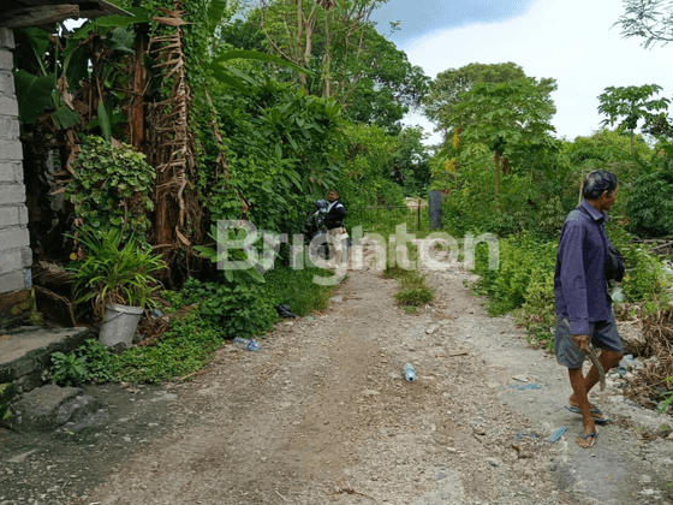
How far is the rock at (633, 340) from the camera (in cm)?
539.8
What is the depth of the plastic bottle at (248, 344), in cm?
627.7
